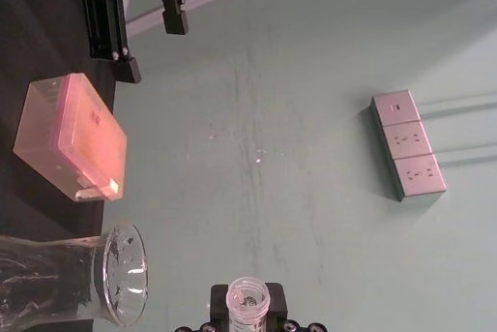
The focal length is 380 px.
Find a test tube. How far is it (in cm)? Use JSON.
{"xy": [247, 294], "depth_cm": 14.9}
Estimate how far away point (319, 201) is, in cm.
80.3
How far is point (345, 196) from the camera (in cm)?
80.0
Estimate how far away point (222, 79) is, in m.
0.975
